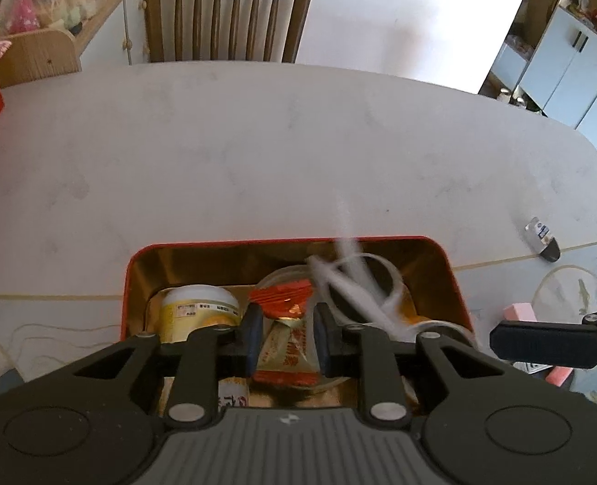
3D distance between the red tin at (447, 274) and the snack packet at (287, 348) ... 4 inches
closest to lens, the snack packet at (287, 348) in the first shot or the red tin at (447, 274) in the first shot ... The snack packet
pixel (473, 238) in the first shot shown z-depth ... 12 inches
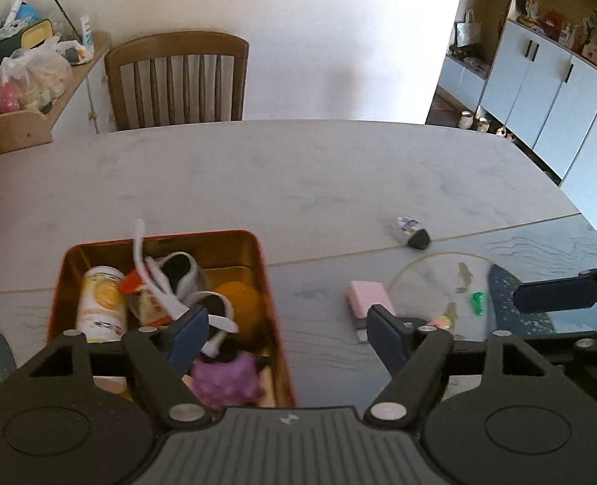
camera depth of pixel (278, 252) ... 15 inches
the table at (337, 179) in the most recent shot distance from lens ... 19 inches
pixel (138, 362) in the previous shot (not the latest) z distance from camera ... 3 inches
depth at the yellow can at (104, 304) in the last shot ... 10 inches
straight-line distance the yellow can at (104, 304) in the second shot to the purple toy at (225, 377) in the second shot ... 5 inches
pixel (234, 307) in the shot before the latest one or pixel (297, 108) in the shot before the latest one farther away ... Pixel (297, 108) in the shot before the latest one
